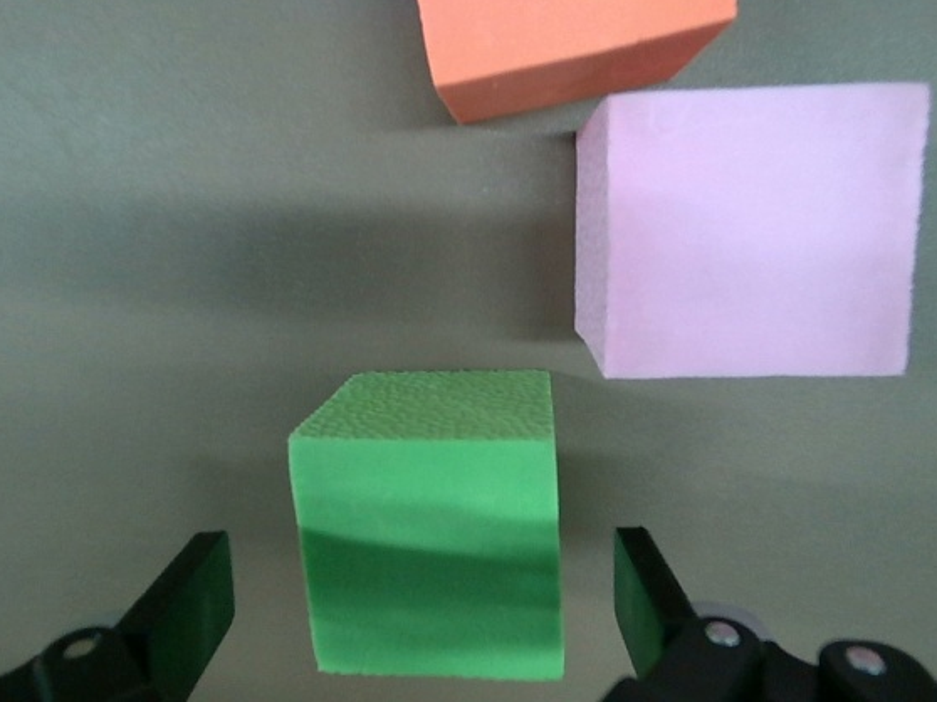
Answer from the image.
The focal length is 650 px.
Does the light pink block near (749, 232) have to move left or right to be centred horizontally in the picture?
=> Left.
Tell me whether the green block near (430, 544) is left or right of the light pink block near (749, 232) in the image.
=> Left.
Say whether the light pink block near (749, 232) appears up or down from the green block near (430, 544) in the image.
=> Up.
